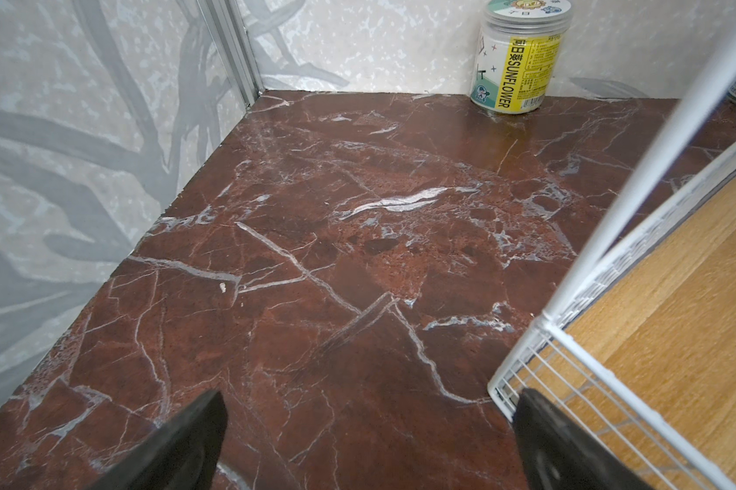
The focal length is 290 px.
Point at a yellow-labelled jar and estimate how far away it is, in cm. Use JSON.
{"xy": [526, 22], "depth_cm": 27.0}
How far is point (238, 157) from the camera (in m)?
0.318
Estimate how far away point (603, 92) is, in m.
0.361
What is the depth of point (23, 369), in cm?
22.7
